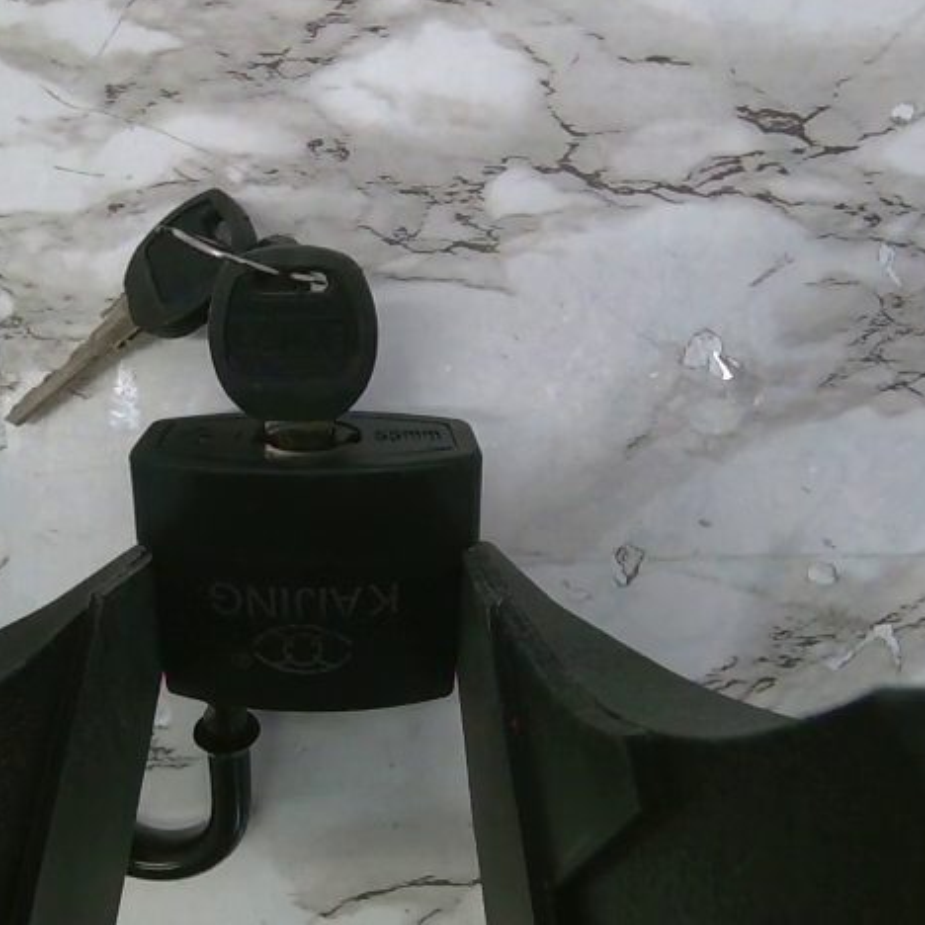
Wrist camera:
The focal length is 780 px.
Operator: Which vertical edge of the frame is not the closest one to the silver blade, right or left?
1: left 2: right
Robot: 2: right
Operator: If the black padlock and the silver blade exchange spots in this image, where does the black padlock sit relative to the silver blade, right or left?
1: left 2: right
Robot: 1: left
Operator: Panning which way, right or left, would bring the black padlock through the centre of the view before it exits?
1: left 2: right
Robot: 1: left
Operator: If paint floods the photo upward from the bottom, does the black padlock stay clear of it longer than the silver blade?
1: no 2: yes
Robot: 1: no
